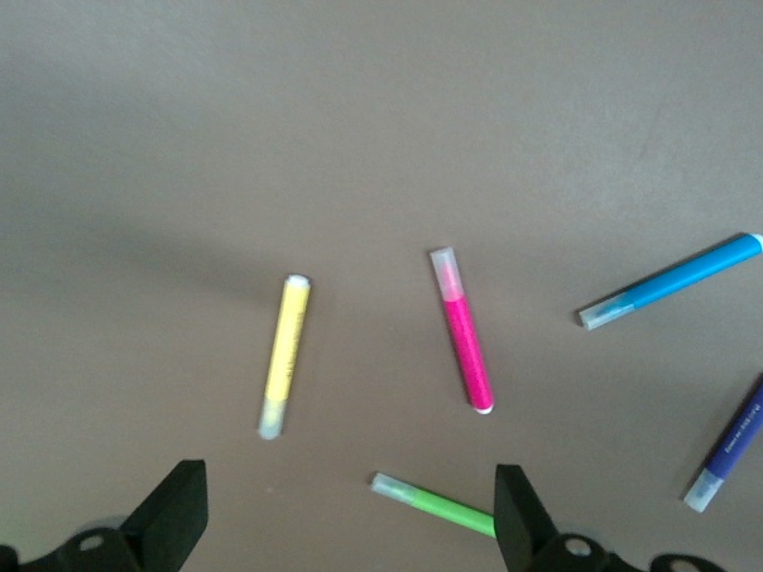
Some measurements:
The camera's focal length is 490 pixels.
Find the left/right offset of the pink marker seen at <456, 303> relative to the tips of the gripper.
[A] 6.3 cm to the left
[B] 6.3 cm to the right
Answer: [B] 6.3 cm to the right
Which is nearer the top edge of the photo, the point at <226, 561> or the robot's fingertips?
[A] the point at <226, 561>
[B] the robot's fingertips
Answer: [B] the robot's fingertips
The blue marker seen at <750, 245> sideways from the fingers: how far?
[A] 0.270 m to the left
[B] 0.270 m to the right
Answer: [B] 0.270 m to the right
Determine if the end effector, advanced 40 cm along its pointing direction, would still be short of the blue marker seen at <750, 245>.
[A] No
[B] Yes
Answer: [A] No
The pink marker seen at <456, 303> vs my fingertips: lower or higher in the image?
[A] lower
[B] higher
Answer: [B] higher
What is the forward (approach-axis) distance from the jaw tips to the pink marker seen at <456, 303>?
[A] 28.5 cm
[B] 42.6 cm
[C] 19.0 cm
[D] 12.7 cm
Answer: [C] 19.0 cm
